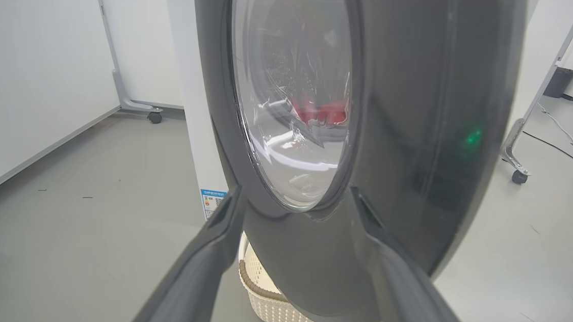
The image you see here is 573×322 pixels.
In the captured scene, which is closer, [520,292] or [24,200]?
[520,292]

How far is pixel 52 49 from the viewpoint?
2.344 ft

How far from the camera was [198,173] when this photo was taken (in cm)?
55.6

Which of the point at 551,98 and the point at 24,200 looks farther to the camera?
the point at 551,98

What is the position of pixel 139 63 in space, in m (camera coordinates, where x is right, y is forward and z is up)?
(-0.555, 0.942, 0.369)

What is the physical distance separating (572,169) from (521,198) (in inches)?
19.78

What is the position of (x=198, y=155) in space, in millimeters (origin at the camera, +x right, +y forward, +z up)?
(-183, 530, 11)

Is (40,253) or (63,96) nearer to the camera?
(40,253)

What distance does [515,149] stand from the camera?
44.39 inches

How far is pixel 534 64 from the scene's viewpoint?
2.647 ft

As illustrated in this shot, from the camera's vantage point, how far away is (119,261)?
0.563m

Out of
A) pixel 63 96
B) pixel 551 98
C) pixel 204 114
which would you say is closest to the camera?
pixel 204 114

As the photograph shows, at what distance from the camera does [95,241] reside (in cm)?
60.0

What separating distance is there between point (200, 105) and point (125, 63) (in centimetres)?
71.6

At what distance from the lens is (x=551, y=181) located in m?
0.923

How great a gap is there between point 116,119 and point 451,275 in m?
1.297

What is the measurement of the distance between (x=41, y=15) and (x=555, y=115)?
2.779 meters

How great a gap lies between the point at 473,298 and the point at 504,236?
28.3 cm

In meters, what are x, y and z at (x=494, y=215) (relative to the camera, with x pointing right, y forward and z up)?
(0.662, 0.746, -0.176)

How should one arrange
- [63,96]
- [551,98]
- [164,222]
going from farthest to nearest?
[551,98] > [63,96] > [164,222]

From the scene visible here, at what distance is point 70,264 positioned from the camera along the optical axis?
54.8 centimetres

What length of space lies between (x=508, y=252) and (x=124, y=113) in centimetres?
145.3

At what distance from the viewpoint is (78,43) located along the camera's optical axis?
78.9cm
